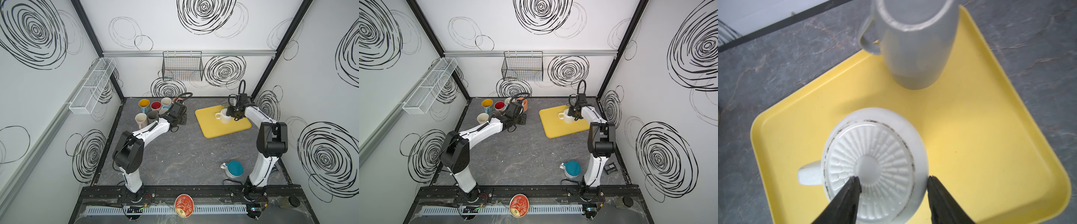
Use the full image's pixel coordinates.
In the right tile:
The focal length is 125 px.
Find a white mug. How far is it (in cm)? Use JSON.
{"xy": [873, 164], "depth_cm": 9.2}
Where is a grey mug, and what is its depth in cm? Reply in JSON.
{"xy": [914, 48], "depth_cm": 9.9}
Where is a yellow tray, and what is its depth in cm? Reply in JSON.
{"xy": [970, 135], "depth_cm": 16.0}
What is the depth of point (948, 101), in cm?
16.8
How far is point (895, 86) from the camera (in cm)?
18.4
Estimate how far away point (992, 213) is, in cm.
15.0
